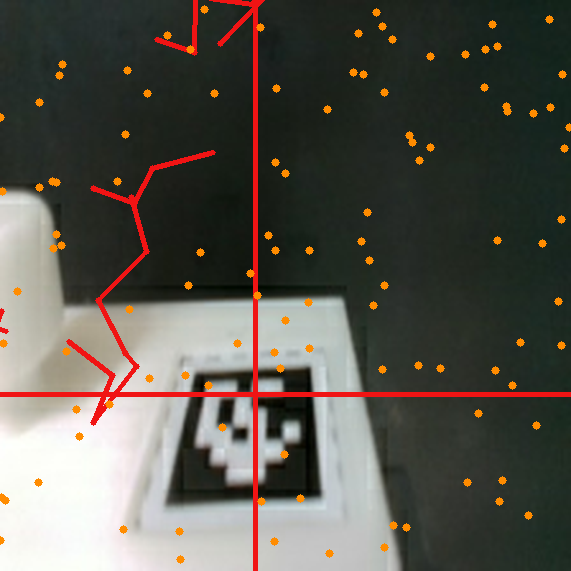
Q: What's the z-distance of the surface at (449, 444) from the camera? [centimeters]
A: 14.8 cm.
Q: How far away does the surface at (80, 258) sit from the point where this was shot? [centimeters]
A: 13.3 cm.
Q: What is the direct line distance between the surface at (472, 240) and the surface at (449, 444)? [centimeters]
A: 4.4 cm.
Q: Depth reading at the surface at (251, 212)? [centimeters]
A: 13.1 cm.
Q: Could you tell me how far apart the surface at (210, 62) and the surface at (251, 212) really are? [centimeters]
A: 2.9 cm.
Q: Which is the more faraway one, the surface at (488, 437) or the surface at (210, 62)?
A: The surface at (488, 437).
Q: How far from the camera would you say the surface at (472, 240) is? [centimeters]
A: 13.4 cm.
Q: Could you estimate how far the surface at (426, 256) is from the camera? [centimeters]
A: 13.4 cm.
